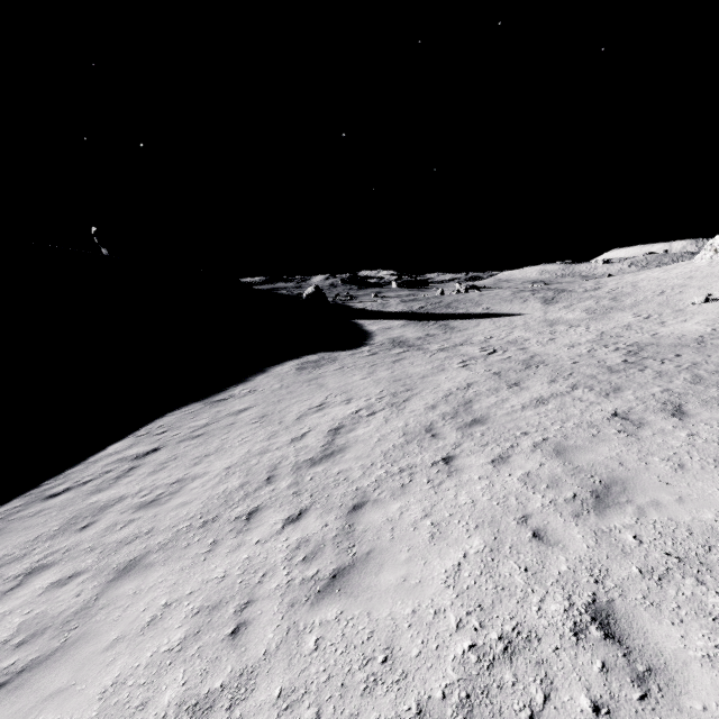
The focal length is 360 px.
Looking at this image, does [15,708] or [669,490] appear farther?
[669,490]

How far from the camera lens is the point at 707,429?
22.5 feet

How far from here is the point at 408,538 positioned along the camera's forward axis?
554 centimetres

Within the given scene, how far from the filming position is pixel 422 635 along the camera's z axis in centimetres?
395

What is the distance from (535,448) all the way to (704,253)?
156 feet

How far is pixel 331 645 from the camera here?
409 centimetres

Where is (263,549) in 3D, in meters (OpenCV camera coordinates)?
(-1.62, 3.21, 6.05)

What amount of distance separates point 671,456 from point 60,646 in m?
9.86

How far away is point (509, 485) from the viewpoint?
20.6 ft

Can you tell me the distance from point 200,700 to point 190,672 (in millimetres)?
430

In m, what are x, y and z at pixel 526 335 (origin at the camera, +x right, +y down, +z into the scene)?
(10.99, -1.59, 23.69)

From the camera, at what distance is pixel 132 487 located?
9680 millimetres

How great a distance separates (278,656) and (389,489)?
3.41 meters

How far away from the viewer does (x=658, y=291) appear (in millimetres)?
28547

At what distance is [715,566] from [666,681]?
5.62 feet

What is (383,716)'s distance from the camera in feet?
10.7

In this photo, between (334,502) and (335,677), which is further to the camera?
(334,502)

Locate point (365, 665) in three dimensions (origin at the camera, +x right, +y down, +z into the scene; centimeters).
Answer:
(6, 321, 377)

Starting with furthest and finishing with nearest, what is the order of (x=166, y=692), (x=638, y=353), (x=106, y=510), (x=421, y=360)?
(x=421, y=360), (x=638, y=353), (x=106, y=510), (x=166, y=692)

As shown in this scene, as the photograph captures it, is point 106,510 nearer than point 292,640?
No

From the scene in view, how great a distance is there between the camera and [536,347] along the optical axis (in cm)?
1867

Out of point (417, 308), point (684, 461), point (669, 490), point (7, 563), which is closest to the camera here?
point (669, 490)

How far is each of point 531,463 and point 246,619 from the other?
5.43 meters
